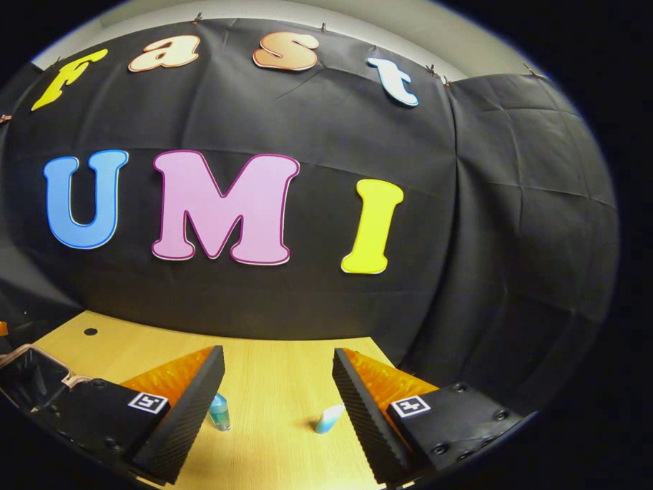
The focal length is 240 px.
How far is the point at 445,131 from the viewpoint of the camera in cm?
68.4

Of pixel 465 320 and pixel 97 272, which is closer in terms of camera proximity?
pixel 97 272

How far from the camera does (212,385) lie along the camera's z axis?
0.312 feet

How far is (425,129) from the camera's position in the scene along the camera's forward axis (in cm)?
64.9

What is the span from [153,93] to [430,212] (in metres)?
0.938

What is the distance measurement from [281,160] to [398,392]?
552mm

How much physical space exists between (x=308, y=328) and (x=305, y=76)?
2.841ft

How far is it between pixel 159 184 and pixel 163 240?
0.534ft

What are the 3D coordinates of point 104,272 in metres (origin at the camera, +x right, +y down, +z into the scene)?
(-0.627, 0.091, 0.417)

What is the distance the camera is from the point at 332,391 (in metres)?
0.471

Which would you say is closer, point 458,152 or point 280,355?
point 280,355

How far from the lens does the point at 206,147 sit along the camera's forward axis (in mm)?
448

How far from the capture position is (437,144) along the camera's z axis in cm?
67.7

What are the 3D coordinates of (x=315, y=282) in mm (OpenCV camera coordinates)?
(-30, 117, 629)

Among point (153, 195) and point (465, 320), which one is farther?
point (465, 320)

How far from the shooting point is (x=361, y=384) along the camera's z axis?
0.095 m

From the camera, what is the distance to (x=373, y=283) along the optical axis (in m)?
0.696

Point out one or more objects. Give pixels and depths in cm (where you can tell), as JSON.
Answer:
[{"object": "open suitcase", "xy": [33, 376]}, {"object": "pale blue tube", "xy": [329, 418], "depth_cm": 29.7}, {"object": "desk", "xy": [276, 358], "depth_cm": 57.5}, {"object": "teal bottle", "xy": [219, 413], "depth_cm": 24.4}]
